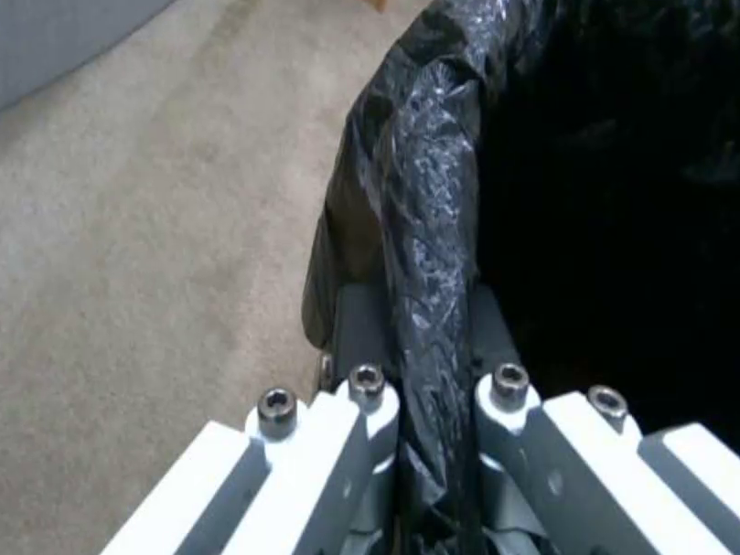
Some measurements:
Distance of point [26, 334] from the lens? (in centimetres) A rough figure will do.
44

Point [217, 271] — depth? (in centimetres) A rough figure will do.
57

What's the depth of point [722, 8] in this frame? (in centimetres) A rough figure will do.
15

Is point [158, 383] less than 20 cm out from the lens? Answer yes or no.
No

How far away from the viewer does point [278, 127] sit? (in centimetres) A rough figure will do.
77

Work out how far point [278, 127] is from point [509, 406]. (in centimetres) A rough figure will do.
74

